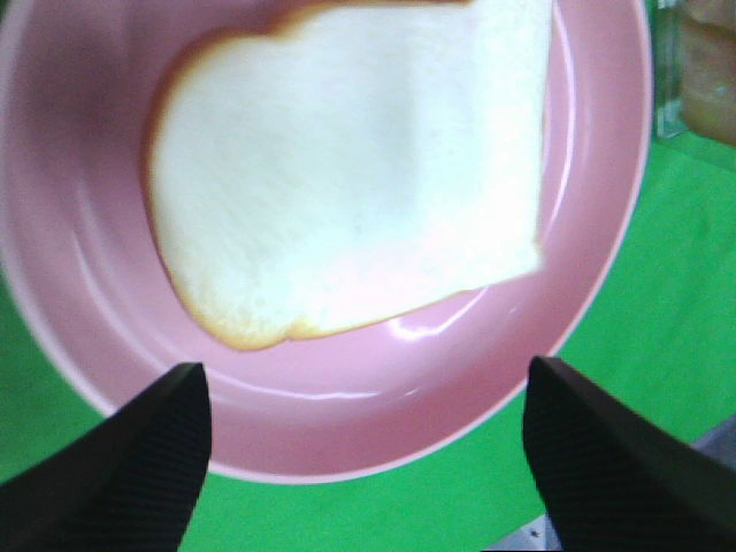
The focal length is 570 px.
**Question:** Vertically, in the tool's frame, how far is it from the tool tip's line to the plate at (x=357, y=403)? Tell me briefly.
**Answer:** Just 5.6 centimeters down.

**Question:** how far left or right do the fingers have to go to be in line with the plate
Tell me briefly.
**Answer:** Best guess: 0.2 centimeters to the left.

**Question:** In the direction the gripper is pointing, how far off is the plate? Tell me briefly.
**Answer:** I'd say 7.7 centimeters.

